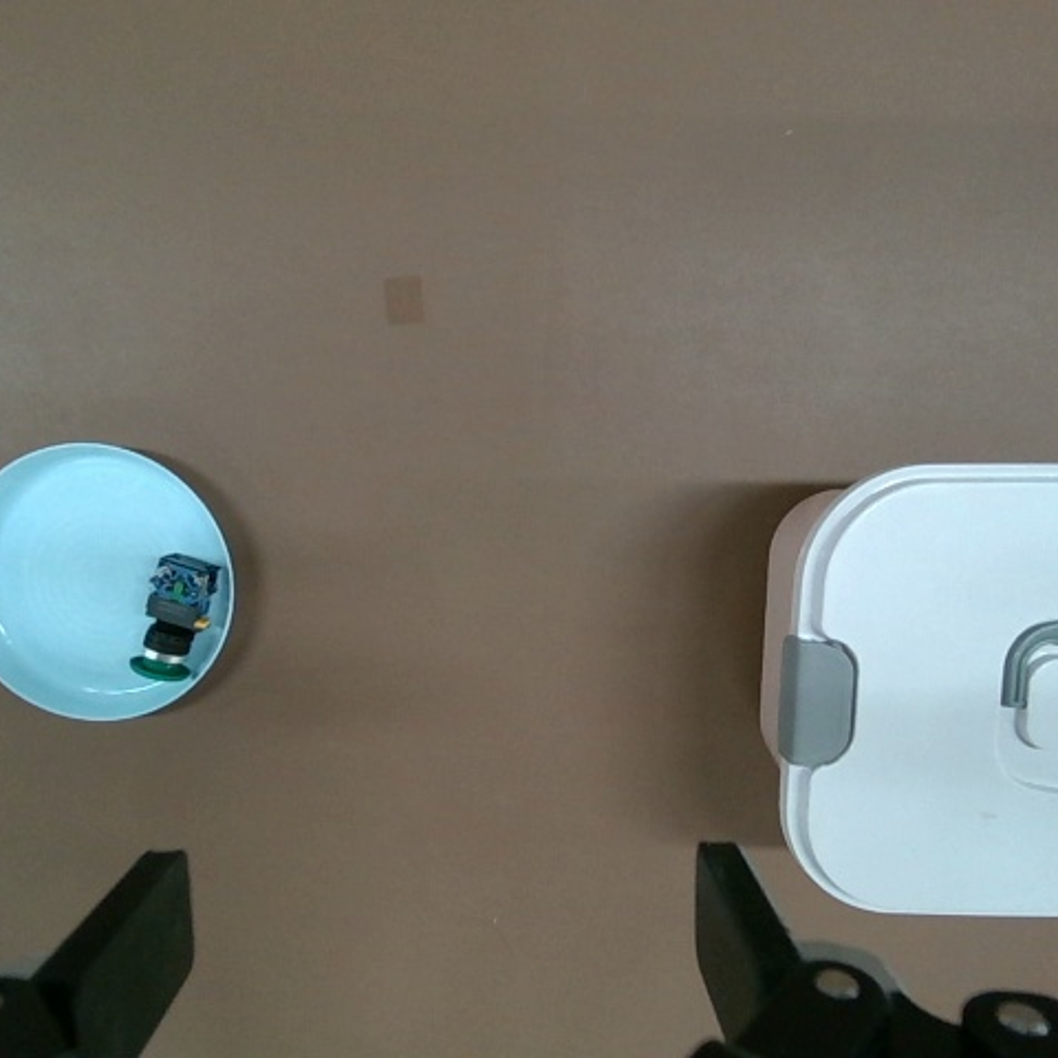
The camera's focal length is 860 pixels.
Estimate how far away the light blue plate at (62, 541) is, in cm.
57.5
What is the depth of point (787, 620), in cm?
44.2
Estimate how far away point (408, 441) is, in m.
0.561
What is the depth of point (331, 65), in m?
0.528
